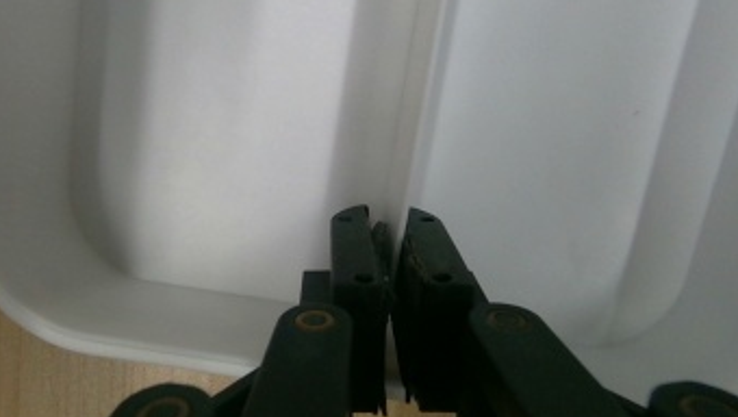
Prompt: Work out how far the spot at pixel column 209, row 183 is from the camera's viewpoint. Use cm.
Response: Approximately 11.0 cm

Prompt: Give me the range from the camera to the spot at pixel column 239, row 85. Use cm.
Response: Approximately 10.6 cm

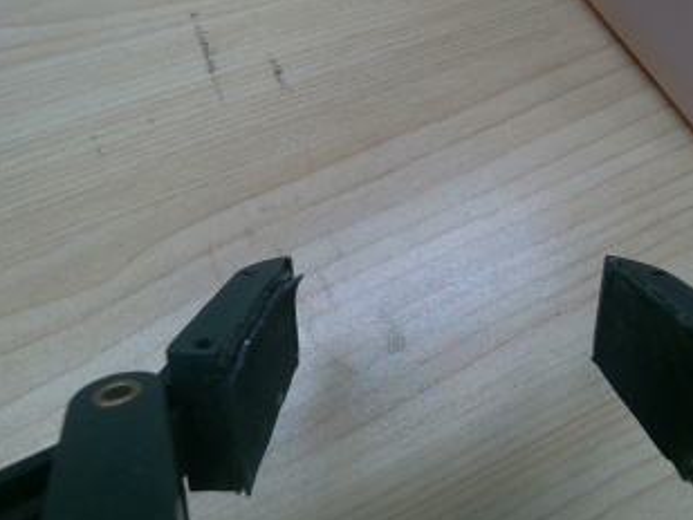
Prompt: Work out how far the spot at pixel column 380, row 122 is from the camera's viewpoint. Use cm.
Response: Approximately 16.1 cm

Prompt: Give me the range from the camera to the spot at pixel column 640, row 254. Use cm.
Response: Approximately 13.8 cm

